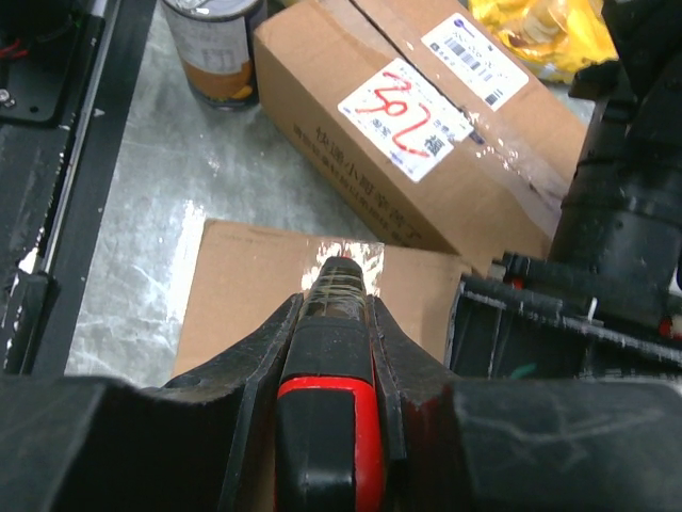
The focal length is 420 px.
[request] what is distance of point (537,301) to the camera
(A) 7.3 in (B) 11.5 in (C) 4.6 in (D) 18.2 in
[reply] (A) 7.3 in
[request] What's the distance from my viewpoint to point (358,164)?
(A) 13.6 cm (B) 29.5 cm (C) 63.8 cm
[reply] (B) 29.5 cm
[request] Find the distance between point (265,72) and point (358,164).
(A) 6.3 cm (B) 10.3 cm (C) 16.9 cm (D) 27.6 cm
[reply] (B) 10.3 cm
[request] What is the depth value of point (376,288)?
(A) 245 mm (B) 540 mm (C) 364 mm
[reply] (A) 245 mm
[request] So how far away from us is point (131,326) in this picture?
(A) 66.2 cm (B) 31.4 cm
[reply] (B) 31.4 cm
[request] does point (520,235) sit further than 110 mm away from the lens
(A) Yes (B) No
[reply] (A) Yes
